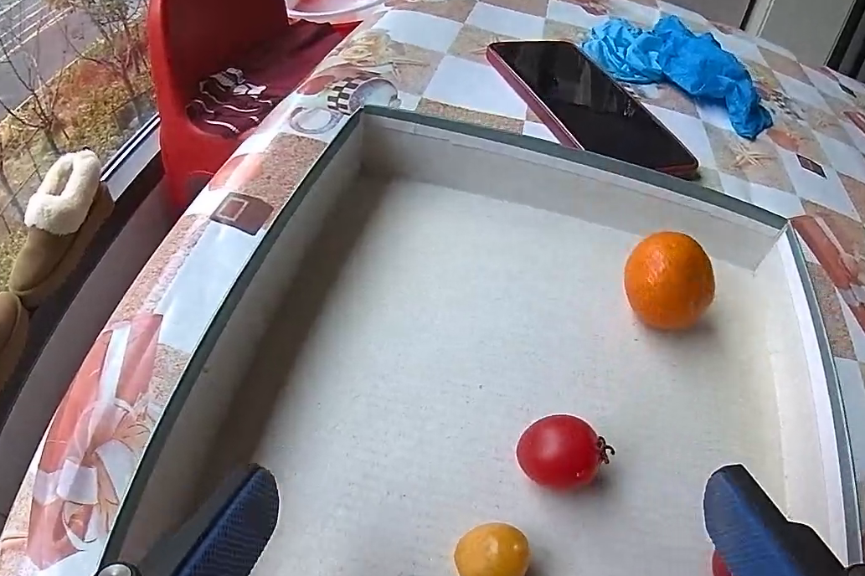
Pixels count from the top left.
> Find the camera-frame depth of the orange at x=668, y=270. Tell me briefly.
It's about 19 cm away.
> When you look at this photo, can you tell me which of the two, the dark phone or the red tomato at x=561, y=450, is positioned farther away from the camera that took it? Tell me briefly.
The more distant is the dark phone.
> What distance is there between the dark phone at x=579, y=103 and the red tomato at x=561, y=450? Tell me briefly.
Around 23 cm.
